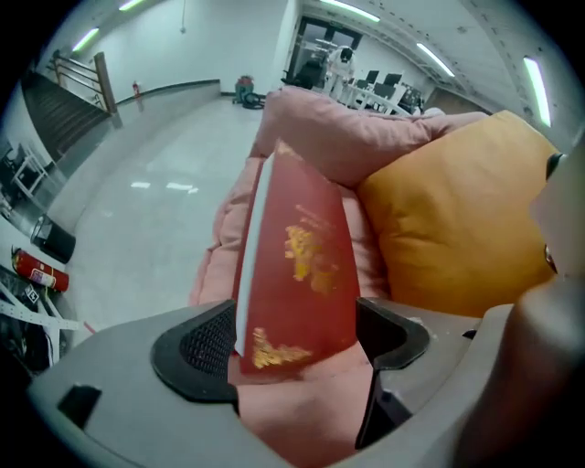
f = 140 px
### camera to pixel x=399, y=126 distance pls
229 mm

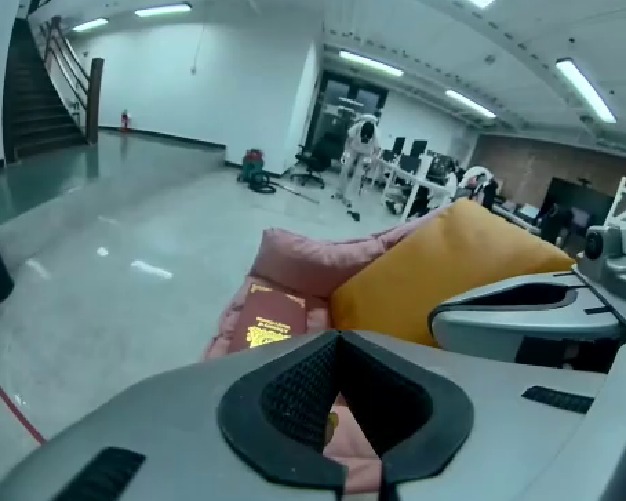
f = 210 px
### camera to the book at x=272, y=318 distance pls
496 mm

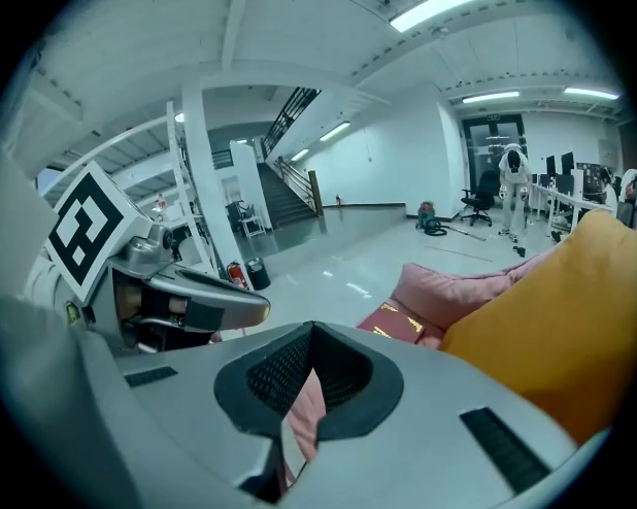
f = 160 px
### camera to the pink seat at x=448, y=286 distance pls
403 mm

